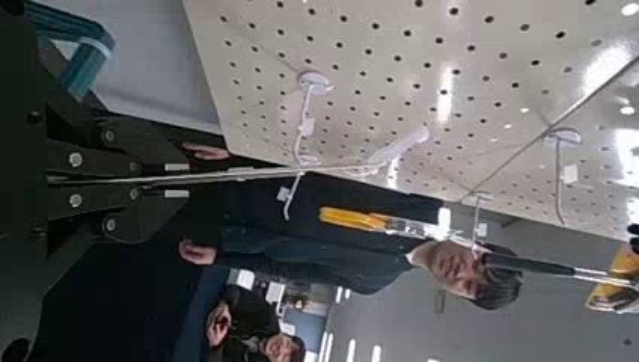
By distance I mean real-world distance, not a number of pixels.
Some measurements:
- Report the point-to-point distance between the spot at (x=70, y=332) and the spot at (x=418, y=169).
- 147.0 cm
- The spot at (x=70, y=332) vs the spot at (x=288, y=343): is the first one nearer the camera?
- yep
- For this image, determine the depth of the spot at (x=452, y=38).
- 28.2 cm
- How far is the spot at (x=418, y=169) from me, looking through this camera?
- 48.4 cm
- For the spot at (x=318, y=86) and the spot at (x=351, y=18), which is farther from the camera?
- the spot at (x=318, y=86)
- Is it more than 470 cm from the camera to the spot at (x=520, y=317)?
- nope
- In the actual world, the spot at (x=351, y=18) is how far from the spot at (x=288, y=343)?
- 198.8 cm
